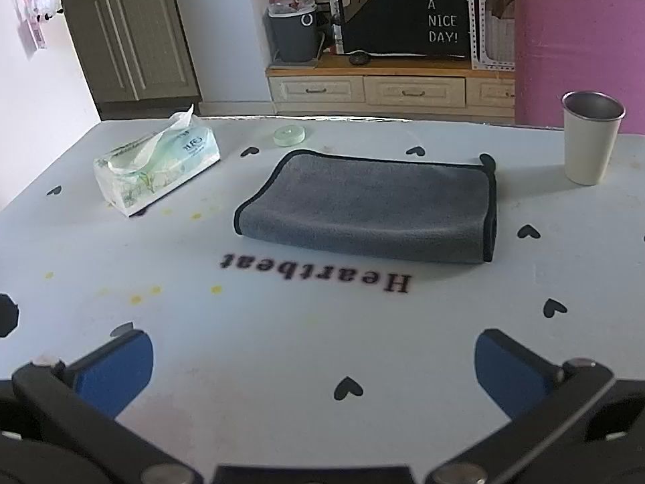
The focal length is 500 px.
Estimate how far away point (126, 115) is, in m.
2.966
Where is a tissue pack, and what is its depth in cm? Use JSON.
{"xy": [138, 173], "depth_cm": 66.5}
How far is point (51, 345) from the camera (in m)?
0.495
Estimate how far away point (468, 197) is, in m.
0.576
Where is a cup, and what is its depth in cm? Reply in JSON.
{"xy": [587, 158], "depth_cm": 55.6}
